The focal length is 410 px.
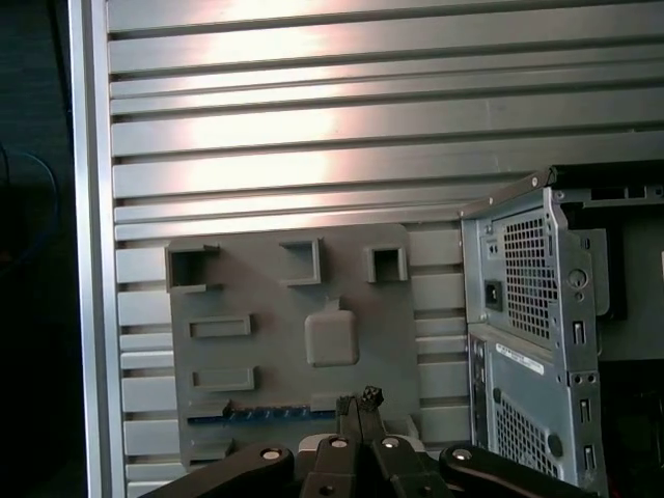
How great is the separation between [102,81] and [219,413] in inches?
12.80

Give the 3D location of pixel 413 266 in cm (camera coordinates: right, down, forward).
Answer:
(7.5, 1.0, 37.3)

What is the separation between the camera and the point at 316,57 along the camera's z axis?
1.250ft

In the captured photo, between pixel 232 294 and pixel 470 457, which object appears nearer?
pixel 470 457

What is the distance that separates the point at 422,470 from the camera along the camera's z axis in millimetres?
103

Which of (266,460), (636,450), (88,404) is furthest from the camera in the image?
(88,404)

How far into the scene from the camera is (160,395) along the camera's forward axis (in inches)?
14.80

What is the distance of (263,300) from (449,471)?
0.277 m

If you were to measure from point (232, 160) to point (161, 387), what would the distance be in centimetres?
22.0

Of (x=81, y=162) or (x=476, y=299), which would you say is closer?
(x=476, y=299)

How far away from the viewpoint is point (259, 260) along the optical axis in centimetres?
37.1

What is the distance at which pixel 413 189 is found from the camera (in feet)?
1.228

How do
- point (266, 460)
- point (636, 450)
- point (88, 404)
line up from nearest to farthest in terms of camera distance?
point (266, 460)
point (636, 450)
point (88, 404)

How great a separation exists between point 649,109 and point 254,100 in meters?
0.361

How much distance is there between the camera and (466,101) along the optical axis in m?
0.374

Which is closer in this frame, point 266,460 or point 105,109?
point 266,460

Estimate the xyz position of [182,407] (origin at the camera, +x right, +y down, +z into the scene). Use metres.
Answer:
(-0.133, 0.137, 0.368)

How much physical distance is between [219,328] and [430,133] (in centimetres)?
25.8

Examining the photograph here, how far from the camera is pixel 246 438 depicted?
36.5 cm

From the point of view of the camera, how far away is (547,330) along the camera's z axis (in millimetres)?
242

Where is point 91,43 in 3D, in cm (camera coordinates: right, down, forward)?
(-22.8, -20.3, 38.9)

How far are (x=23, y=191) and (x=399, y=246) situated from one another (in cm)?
136.4

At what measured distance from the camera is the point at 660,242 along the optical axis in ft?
0.695
